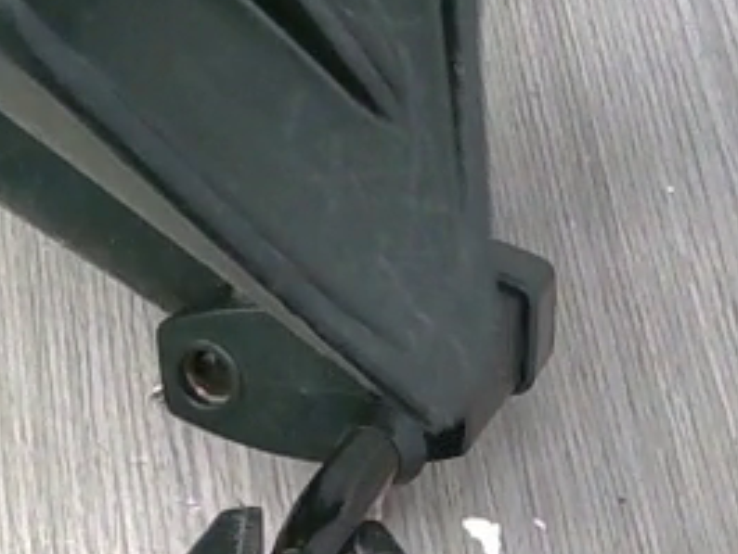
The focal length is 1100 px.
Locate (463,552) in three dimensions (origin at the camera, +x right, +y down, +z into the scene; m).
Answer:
(0.021, 0.062, 0.243)

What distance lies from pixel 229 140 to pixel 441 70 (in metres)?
0.027

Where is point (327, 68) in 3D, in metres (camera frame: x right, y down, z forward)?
(-0.005, -0.022, 0.118)

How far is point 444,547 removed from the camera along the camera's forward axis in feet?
0.797

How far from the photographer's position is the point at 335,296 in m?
0.125

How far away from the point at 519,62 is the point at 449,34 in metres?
0.169

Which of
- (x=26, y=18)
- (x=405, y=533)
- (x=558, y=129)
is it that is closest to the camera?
(x=26, y=18)

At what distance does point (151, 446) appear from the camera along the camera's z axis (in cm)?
25.2

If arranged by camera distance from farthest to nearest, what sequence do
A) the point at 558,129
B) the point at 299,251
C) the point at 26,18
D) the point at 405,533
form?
1. the point at 558,129
2. the point at 405,533
3. the point at 299,251
4. the point at 26,18

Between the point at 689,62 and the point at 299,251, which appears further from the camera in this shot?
the point at 689,62

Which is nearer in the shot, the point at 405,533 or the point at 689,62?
the point at 405,533

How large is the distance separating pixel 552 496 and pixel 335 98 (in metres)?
0.152

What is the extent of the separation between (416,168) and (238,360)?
0.055 metres

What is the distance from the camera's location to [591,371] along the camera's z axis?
258mm

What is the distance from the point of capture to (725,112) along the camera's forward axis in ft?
0.928

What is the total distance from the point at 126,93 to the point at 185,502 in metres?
0.160

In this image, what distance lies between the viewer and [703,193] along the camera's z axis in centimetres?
27.5

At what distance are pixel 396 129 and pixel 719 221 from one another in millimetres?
168

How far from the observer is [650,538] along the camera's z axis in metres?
0.244

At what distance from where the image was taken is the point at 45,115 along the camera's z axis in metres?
0.101

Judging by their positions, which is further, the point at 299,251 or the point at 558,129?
the point at 558,129

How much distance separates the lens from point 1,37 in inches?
3.55

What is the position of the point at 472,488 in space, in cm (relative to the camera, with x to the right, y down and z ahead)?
(2.3, 4.9, 24.8)
